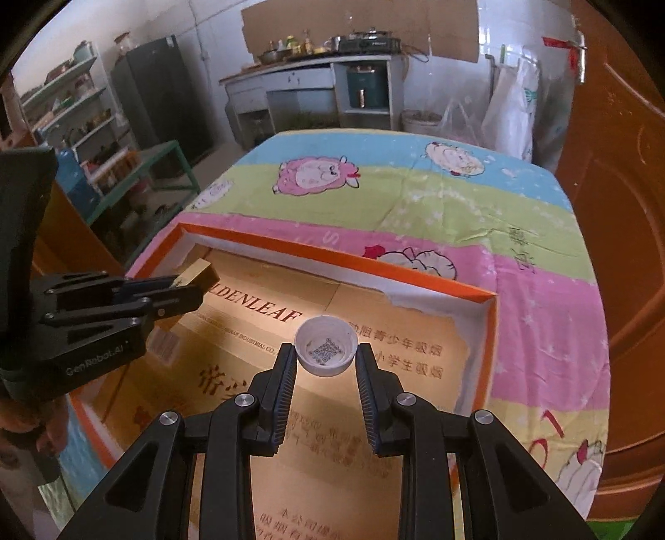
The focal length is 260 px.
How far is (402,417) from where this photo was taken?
0.070m

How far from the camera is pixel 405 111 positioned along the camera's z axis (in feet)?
4.604

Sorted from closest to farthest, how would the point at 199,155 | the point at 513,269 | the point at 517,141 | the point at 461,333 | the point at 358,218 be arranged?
the point at 461,333 < the point at 513,269 < the point at 358,218 < the point at 517,141 < the point at 199,155

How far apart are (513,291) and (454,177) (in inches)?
6.79

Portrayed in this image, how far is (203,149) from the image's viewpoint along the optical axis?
222.1 cm

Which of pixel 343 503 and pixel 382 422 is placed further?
pixel 343 503

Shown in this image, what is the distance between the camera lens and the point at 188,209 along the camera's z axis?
0.322 meters

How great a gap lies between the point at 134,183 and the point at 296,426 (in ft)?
6.986

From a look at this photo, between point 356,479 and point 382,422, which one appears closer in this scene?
point 382,422

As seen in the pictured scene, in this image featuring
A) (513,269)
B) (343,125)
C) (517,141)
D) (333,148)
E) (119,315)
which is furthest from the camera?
(343,125)

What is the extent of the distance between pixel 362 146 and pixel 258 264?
0.260 meters

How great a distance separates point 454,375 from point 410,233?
0.135 metres

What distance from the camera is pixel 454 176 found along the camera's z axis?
27.5cm

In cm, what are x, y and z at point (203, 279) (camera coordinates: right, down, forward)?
(-9.1, -0.4, 17.2)

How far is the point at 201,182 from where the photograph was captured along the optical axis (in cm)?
182.4

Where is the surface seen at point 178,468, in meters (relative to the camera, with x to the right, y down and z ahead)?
(-0.040, 0.049, 0.046)

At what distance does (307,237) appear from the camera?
0.788 ft

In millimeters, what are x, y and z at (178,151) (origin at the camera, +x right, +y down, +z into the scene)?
(-876, -783, 1175)

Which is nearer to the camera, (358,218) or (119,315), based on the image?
(119,315)

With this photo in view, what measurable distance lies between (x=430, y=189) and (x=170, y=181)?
8.012ft

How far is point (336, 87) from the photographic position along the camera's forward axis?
46.49 inches

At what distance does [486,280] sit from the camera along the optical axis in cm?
18.1

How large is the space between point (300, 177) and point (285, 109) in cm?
168.9
